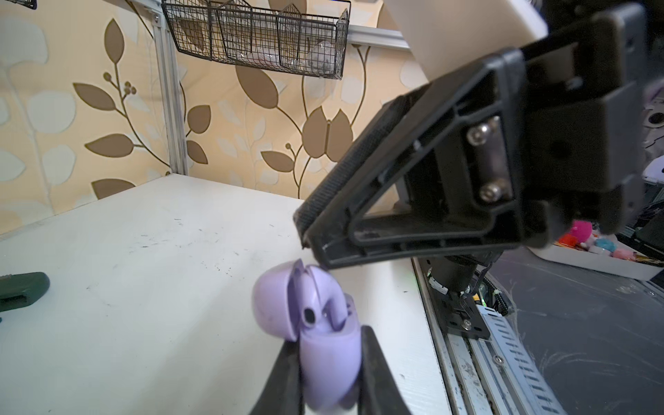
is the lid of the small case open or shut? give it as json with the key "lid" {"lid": "open"}
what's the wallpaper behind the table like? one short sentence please it's a cream or beige wallpaper with brown and pale leaf patterns.
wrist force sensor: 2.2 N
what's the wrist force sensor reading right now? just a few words 2.2 N
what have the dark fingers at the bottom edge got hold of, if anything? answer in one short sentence they're holding a small lilac case.
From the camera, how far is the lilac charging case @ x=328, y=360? 2.7 inches
